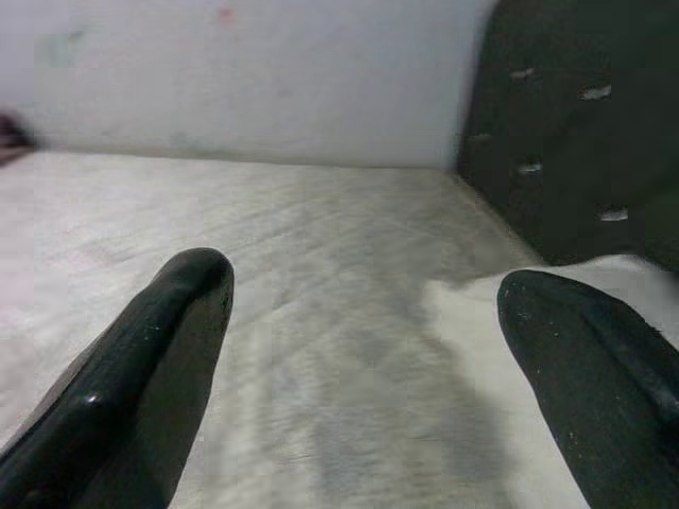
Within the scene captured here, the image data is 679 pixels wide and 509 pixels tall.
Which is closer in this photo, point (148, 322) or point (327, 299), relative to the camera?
point (148, 322)

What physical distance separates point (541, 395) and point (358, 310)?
0.644 metres

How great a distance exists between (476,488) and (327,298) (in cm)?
37.2

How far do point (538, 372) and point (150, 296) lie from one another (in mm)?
78

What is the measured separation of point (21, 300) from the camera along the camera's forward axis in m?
0.673

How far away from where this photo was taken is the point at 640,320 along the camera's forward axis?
0.072 metres

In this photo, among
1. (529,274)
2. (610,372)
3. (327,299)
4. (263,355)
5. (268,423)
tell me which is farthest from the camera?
(327,299)

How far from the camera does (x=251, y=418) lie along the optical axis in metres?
0.525

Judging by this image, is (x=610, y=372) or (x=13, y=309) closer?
(x=610, y=372)

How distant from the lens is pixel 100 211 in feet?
3.078

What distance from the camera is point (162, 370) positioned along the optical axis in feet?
0.212

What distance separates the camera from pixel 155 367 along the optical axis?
6.3cm

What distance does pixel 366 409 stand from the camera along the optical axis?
0.555 metres

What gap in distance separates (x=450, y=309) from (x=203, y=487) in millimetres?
395

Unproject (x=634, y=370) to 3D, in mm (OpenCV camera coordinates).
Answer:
(43, 17, 63)

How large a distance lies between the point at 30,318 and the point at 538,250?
3.053 feet

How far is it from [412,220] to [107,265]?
66.1 centimetres

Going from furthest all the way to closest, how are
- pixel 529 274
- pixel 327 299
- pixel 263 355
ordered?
pixel 327 299 > pixel 263 355 > pixel 529 274

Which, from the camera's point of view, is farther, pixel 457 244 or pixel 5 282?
pixel 457 244

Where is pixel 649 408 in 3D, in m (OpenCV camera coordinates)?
(0.043, 0.022, 0.060)

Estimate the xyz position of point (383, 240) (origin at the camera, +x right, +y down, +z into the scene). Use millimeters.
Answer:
(89, -29, 944)

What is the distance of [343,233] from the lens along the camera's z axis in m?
0.955

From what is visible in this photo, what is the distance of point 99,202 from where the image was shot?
976mm
